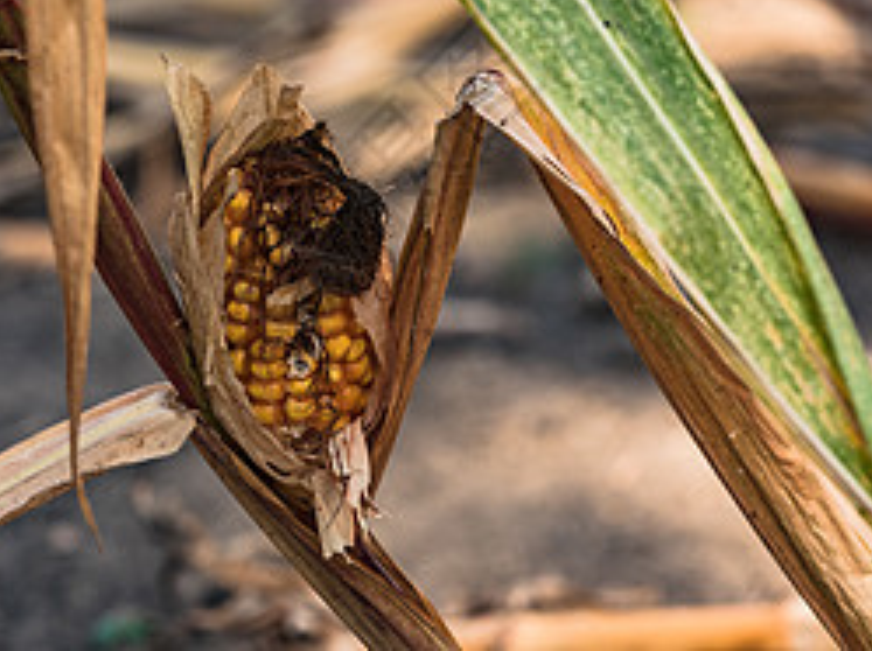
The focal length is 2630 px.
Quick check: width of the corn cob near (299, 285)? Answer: Best guess: 0.037 metres.
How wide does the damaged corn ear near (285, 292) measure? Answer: That'd be about 0.053 metres.
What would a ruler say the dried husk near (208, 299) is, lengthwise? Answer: Roughly 0.129 metres.
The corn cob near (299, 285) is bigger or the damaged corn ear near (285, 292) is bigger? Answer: Larger one: the damaged corn ear.
